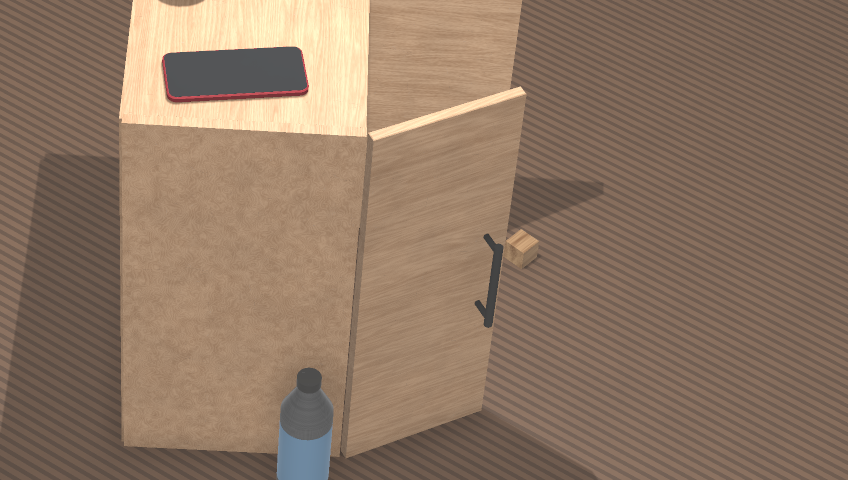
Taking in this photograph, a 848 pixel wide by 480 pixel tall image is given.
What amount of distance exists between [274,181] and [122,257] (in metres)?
0.23

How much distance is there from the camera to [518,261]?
3.59 m

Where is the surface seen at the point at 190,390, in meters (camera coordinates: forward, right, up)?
(3.252, -0.287, -0.185)

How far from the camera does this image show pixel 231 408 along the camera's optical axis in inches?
129.00

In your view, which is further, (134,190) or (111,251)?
(111,251)

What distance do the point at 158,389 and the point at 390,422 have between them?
0.30 m

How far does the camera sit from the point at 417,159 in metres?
3.00

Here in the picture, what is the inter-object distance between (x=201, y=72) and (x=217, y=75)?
1.9 cm

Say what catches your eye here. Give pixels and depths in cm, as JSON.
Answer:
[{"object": "cube", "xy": [521, 249], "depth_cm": 357.6}]

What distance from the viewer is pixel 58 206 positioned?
11.846 ft

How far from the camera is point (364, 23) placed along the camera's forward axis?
120.95 inches

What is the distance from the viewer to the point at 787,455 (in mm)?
3403

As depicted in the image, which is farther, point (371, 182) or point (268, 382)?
point (268, 382)

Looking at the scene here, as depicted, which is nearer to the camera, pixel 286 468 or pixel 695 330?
pixel 286 468

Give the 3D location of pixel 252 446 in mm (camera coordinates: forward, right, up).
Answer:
(3330, -216, -260)

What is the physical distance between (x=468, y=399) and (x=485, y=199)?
0.37 m

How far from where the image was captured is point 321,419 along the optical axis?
10.481 ft

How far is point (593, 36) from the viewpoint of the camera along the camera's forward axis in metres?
3.94
